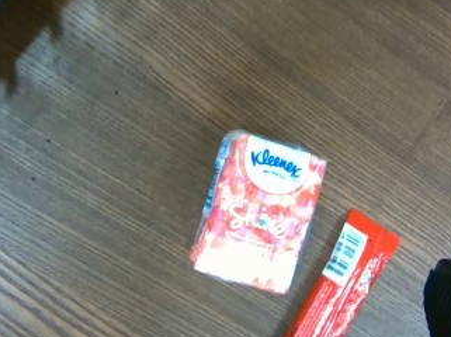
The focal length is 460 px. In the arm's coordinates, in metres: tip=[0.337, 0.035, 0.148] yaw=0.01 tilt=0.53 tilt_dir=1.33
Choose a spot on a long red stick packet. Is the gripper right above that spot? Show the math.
Long red stick packet: at (367, 243)
Spot straight below the gripper: (159, 201)
Offset right in the picture ≈ 0.123 m
Offset up in the picture ≈ -0.026 m
Picture right, in the arm's axes = (cos(yaw), sin(yaw)) = (cos(0.01), sin(0.01)) = (1.000, 0.010)
Picture up, in the arm's axes = (-sin(yaw), cos(yaw)) = (-0.010, 1.000)
Move = offset right × picture right + offset up × picture up = 0.123 × (1.000, 0.010) + (-0.026) × (-0.010, 1.000) = (0.123, -0.025) m
Target = tip + move = (0.337, 0.035) + (0.123, -0.025) = (0.460, 0.010) m
Length of the move = √(0.123² + (-0.025)²) = 0.126 m
Lined up (within 0.02 m)? 0.126 ≥ 0.02, so no
